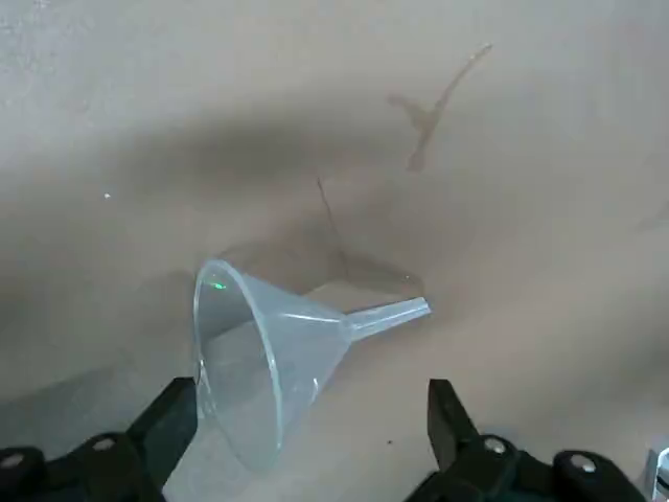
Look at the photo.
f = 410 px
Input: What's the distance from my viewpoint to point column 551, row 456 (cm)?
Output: 36.0 cm
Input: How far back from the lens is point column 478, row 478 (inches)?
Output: 3.3 in
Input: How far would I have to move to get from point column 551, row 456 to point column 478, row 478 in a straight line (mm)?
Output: 346 mm
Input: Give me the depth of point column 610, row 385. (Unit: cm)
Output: 35.0 cm
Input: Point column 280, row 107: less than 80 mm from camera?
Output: No
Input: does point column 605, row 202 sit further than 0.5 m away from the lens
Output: No
